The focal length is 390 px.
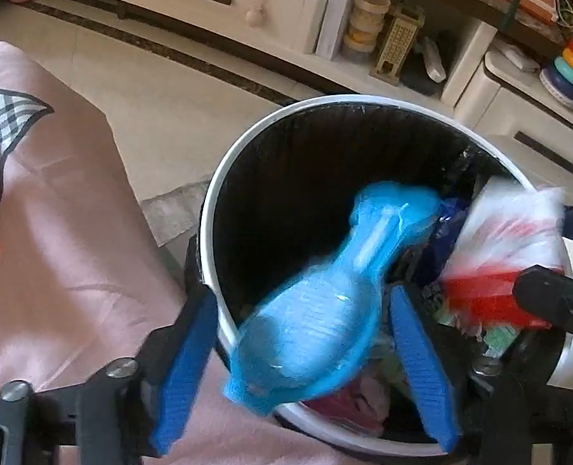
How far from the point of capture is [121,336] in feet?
0.502

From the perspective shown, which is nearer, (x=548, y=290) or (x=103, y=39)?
(x=548, y=290)

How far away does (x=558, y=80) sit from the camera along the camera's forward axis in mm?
668

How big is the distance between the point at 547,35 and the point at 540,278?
30.62 inches

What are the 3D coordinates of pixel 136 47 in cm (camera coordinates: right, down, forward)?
(-41.1, -48.8, 93.7)

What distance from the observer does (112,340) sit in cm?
15.2

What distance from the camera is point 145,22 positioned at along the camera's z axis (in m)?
0.983

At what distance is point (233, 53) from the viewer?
0.949m

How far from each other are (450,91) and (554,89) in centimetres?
25.7

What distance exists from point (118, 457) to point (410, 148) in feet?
0.824

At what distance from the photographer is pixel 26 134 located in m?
0.191

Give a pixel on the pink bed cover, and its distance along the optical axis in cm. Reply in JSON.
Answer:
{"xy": [46, 266], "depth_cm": 16.2}

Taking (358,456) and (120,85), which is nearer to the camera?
(358,456)

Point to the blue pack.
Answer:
(318, 316)

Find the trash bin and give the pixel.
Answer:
(230, 202)

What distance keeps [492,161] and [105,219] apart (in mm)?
233

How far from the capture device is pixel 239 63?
37.16 inches

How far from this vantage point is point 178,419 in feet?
0.257

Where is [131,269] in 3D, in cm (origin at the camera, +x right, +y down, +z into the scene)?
(-7.2, 1.8, 17.4)
